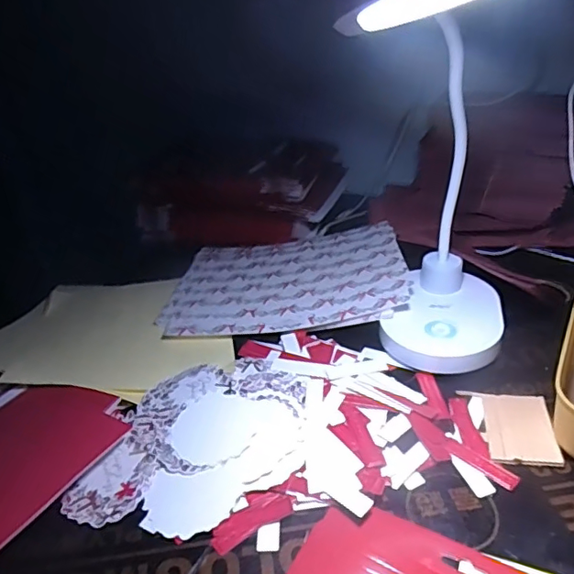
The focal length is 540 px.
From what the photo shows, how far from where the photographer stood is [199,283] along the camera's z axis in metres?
0.662

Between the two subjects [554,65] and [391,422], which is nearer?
[391,422]

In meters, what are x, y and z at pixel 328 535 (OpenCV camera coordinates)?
(0.028, 0.168, 0.364)

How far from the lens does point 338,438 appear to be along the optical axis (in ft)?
1.439

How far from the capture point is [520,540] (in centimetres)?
36.4

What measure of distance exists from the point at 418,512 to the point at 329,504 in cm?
6.3

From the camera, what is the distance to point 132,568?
0.366 meters

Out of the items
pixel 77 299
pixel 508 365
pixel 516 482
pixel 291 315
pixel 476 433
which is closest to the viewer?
pixel 516 482

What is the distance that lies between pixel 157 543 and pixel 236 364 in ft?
0.622

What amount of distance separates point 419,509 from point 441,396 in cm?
12.0

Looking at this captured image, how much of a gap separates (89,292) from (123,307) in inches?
2.66

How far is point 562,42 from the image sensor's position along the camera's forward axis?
0.677 m

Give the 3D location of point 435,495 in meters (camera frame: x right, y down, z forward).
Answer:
(0.109, 0.153, 0.397)

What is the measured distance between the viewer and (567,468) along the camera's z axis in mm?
407

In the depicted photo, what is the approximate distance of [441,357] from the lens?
51.0 centimetres

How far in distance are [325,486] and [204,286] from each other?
1.062ft

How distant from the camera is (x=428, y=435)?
44.2 centimetres

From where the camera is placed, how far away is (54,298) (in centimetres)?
67.2

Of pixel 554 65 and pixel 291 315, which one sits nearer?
pixel 291 315

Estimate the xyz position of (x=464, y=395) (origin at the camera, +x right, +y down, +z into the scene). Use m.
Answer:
(0.157, 0.096, 0.478)

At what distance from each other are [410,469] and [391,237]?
1.065 feet

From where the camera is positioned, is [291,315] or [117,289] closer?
[291,315]

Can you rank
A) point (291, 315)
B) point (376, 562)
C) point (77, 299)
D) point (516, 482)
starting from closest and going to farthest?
point (376, 562), point (516, 482), point (291, 315), point (77, 299)
